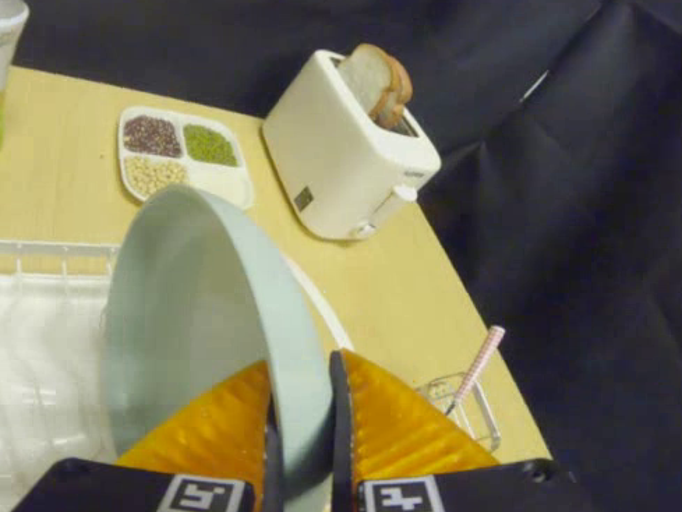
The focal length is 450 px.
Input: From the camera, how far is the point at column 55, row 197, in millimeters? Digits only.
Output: 369
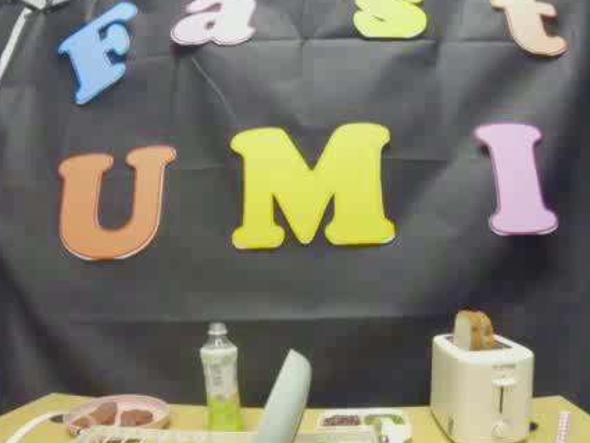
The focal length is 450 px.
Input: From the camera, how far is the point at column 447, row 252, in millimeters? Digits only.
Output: 885
